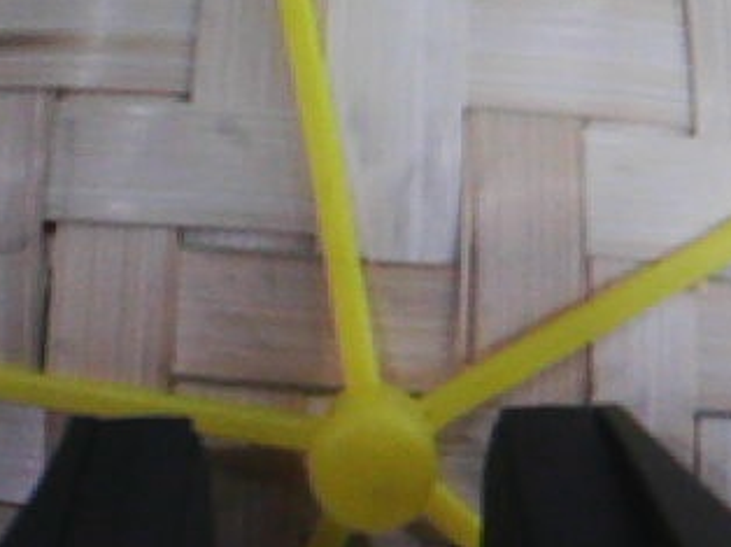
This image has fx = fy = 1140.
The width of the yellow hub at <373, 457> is 14 millimeters.
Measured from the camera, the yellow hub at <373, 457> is 125 millimeters away.
